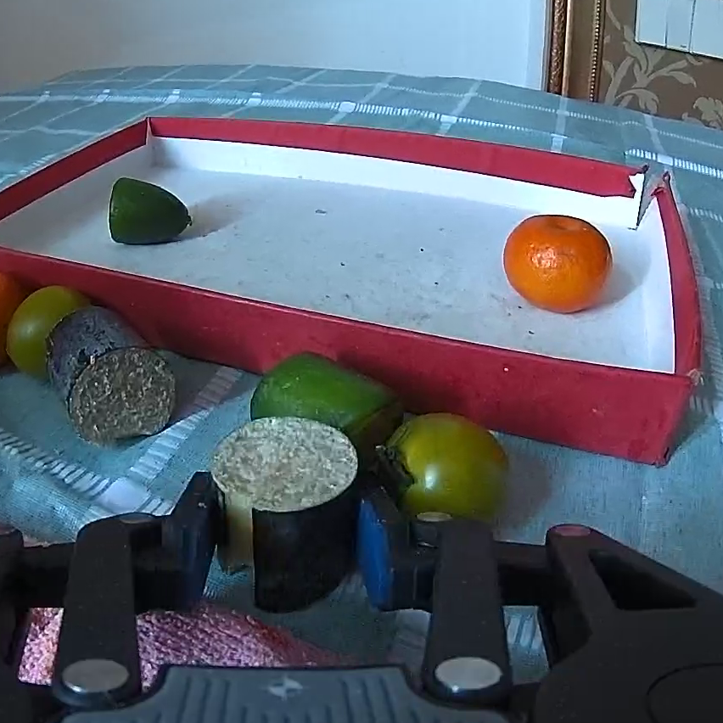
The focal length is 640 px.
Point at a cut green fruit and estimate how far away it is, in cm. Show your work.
Position in the image: (145, 214)
Edges: (109, 211), (188, 211)
Size in the image = 188 − 109 = 79 px
Physical size ≈ 3.8 cm
Distance from the camera = focal length × physical size ÷ size in the image = 640 × 3.8 ÷ 79 = 30.8 cm
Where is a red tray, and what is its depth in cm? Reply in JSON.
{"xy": [348, 244], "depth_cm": 29.7}
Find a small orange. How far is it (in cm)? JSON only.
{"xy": [555, 260], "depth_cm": 22.9}
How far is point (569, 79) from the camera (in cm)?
74.0
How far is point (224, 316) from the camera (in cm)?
20.5
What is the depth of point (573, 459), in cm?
17.9
